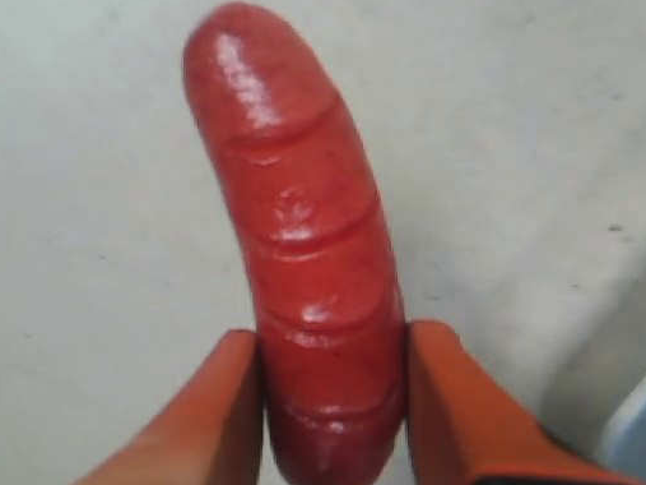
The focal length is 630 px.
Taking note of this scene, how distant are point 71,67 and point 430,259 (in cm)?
13.0

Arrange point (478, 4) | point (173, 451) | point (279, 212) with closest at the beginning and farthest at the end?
1. point (173, 451)
2. point (279, 212)
3. point (478, 4)

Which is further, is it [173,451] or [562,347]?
[562,347]

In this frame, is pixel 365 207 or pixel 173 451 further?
pixel 365 207

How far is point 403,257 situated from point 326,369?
4.34 inches

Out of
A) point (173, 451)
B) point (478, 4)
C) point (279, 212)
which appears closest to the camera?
point (173, 451)

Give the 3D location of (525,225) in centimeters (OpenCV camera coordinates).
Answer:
(6.7, -0.6, 20.6)

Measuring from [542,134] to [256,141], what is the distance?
13.3cm

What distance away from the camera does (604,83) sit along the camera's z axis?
0.656ft

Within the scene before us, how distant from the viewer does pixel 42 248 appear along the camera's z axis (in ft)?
0.672

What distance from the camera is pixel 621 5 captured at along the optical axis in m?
0.196

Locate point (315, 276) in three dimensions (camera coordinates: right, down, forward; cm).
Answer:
(-0.1, 0.5, 10.0)

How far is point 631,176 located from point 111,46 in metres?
0.172

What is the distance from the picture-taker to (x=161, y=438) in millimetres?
80

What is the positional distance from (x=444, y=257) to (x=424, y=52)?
0.218 feet

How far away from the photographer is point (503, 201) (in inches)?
8.08

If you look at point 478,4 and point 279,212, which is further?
point 478,4

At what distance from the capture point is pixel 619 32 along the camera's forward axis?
19.8cm

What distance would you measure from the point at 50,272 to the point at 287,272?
0.437ft

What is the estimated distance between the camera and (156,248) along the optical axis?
0.205 m

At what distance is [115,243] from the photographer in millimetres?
205

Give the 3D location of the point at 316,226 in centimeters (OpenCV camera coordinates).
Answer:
(-0.1, -0.3, 9.9)

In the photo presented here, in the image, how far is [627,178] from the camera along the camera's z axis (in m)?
0.204
